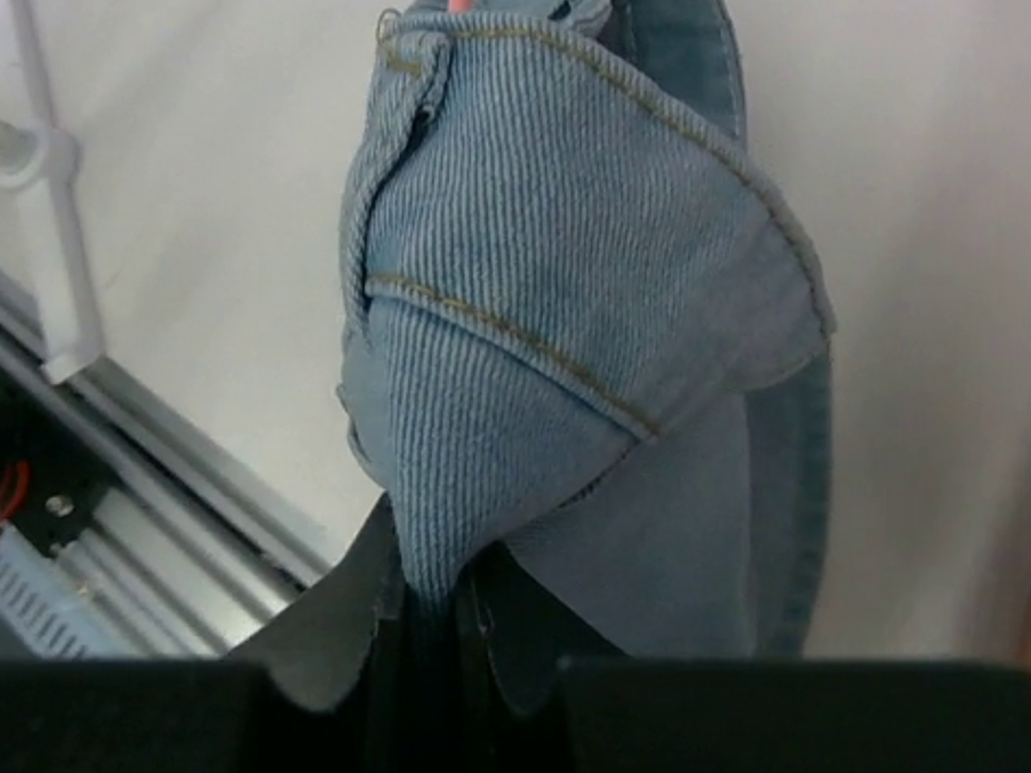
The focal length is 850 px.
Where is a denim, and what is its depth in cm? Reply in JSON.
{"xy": [584, 381], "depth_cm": 11.1}
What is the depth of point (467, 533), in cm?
10.8
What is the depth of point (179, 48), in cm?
60.4
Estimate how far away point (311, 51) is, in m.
0.55
